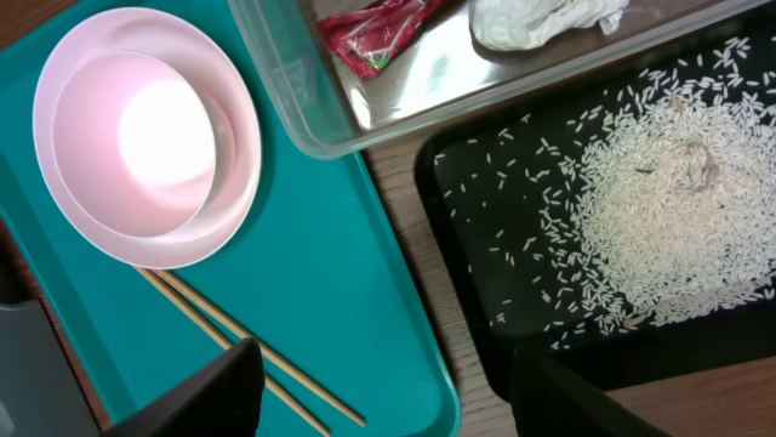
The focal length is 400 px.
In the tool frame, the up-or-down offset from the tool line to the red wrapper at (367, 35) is 2.8 inches up.
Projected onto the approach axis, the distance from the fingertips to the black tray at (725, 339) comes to 4.8 inches.
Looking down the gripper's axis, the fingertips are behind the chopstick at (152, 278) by 7.9 inches.
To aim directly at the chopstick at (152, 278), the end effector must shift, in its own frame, down.
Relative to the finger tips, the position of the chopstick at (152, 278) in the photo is higher.
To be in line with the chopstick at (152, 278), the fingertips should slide 7.6 inches to the left.
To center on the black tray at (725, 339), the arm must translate right.
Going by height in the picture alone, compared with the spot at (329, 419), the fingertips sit higher.
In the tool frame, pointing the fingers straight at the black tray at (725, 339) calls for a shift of 8.5 inches to the right and 4.0 inches down.
